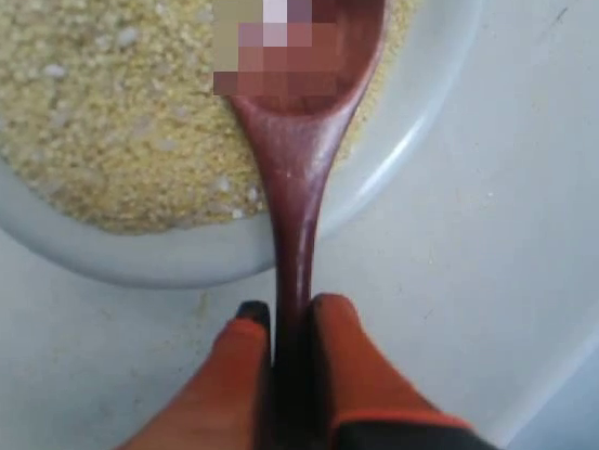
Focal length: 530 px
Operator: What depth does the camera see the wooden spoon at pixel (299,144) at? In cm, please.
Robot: It's 10.7 cm away.
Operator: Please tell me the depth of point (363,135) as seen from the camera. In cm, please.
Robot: Approximately 14.8 cm.
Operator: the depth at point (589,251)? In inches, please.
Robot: It's 18.2 in away.
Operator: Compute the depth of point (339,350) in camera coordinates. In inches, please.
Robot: Approximately 3.8 in.
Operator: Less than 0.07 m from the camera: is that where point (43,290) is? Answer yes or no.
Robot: no
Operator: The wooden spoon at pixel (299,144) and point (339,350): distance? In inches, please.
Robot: My estimate is 1.6 in.
